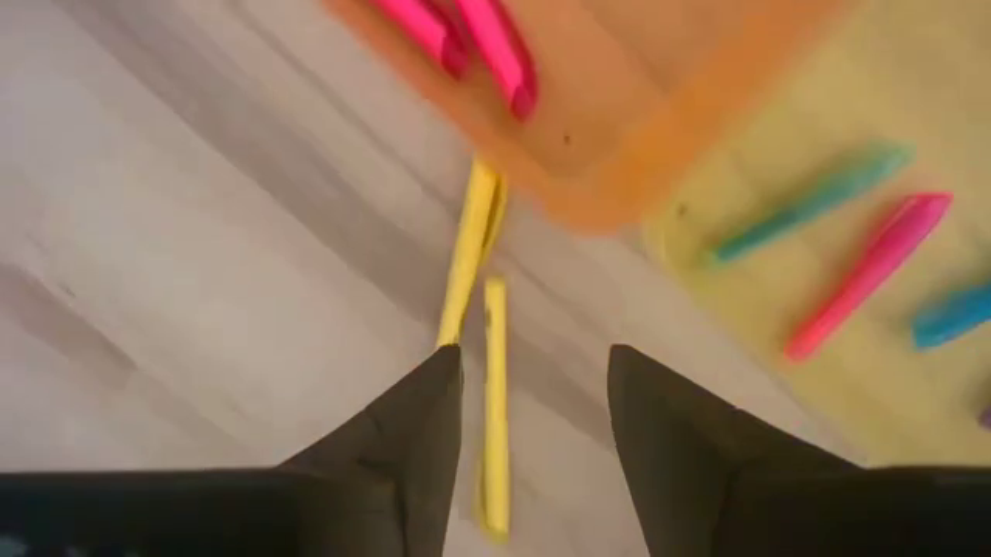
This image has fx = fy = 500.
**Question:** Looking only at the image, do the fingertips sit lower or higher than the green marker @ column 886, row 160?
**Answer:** Lower.

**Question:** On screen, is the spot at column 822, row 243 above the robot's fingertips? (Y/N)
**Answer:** Y.

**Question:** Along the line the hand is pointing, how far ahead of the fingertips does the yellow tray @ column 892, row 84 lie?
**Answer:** 12.0 centimetres.

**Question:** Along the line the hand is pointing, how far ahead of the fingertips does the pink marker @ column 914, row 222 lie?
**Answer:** 10.5 centimetres.

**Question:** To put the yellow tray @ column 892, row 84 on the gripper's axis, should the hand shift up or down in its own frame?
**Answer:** Up.

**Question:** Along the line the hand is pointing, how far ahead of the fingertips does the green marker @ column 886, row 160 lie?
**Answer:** 11.7 centimetres.

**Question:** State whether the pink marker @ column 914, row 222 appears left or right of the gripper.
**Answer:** Right.

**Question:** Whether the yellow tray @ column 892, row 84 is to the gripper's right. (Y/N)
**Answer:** Y.

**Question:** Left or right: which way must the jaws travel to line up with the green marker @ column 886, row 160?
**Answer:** Right.

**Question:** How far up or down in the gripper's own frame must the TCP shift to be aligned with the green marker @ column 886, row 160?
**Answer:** Up: 3.0 centimetres.

